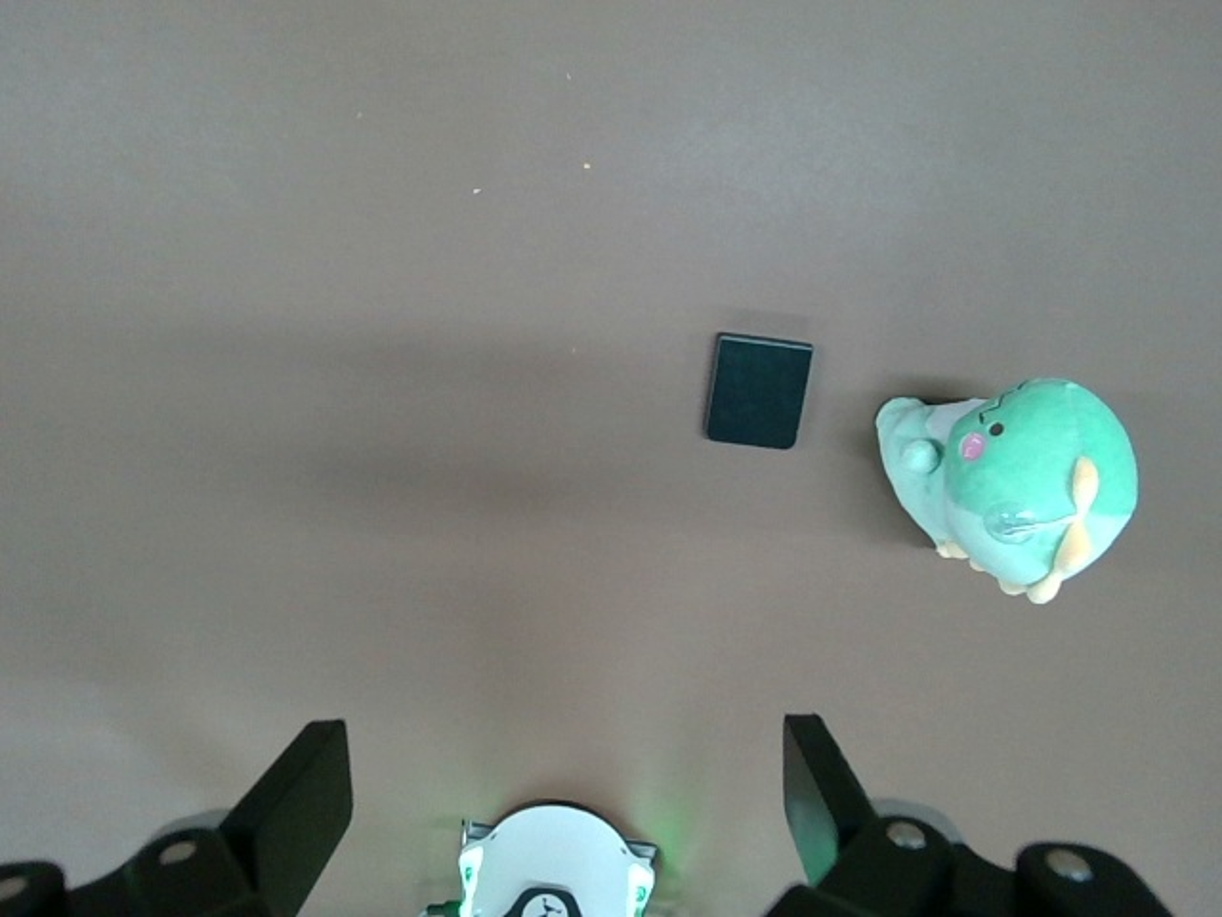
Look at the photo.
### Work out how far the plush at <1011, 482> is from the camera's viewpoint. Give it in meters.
The depth is 0.418 meters.

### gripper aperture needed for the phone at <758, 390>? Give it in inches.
It's about 2.9 inches across.

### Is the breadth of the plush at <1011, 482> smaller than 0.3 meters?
Yes.

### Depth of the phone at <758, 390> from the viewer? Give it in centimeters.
Its depth is about 57.1 centimeters.

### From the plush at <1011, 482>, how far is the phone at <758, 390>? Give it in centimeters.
Close to 20.2 centimeters.

